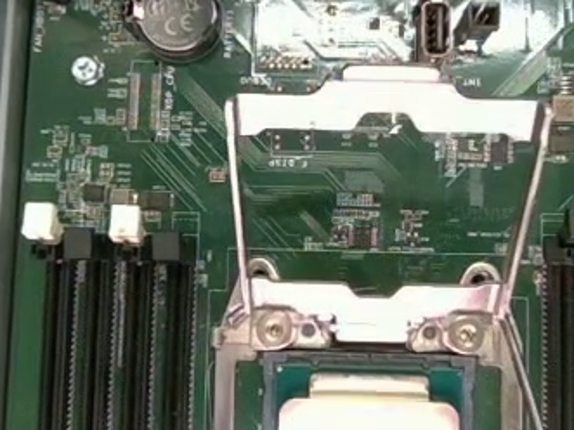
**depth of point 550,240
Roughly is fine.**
0.17 m.

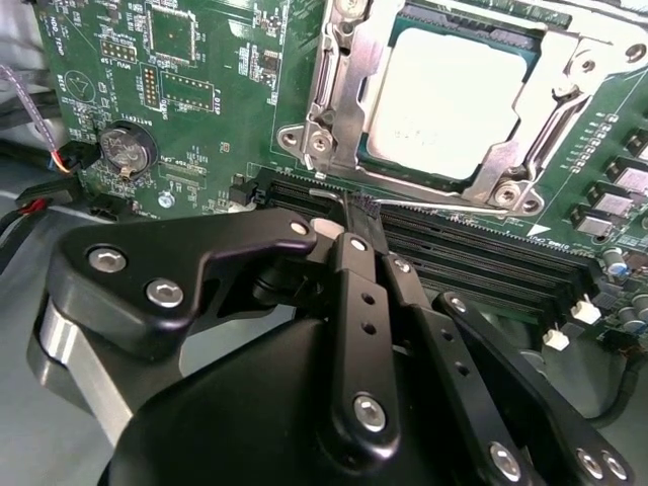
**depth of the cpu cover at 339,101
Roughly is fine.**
0.13 m.

